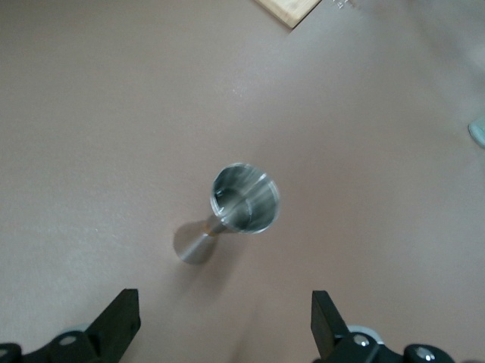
Forward gap along the gripper's pointing direction between gripper tips and the jigger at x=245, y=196? (in millimetres) Format: JSON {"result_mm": 62}
I'm the arm. In my wrist camera, how far is the jigger above or below where I'm pointing? (in millimetres) Format: JSON Count up as positive. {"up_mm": 48}
What lateral correction lines the TCP up with the jigger? (in millimetres) Format: JSON Count right as positive. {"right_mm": 10}
